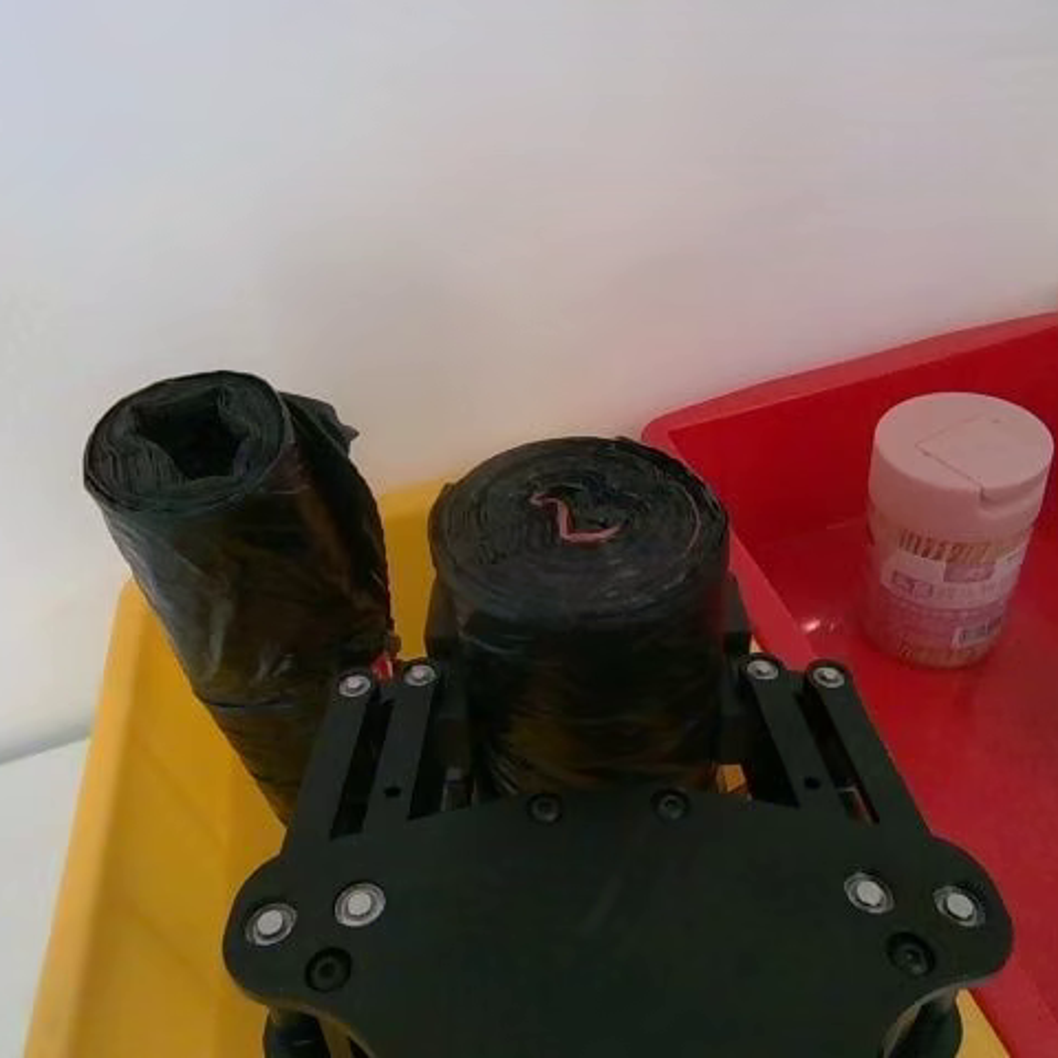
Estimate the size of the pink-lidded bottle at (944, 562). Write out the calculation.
Physical size: about 9.2 cm
Edge pixels: (927, 663), (972, 396)
Size in the image = sqrt((972 - 927)^2 + (663 - 396)^2) = 271 px
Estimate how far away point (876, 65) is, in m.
0.284
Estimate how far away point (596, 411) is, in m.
0.325
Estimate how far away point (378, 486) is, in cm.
31.3
